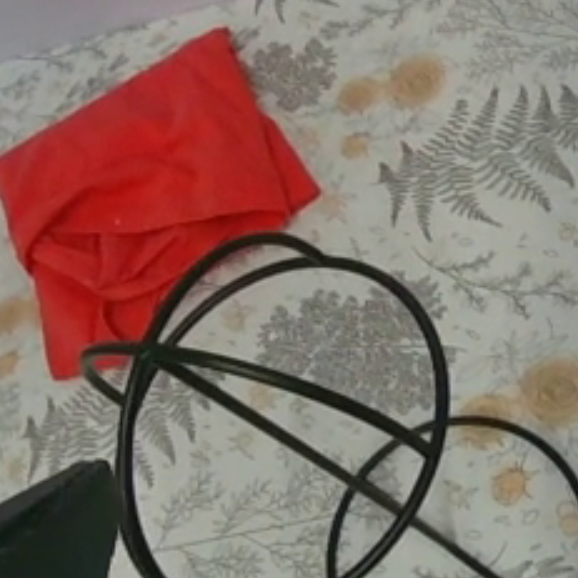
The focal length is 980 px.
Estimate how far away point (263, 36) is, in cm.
70.5
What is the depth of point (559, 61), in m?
0.598
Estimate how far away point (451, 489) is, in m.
0.520
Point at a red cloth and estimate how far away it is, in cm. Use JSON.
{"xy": [166, 171], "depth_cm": 63.7}
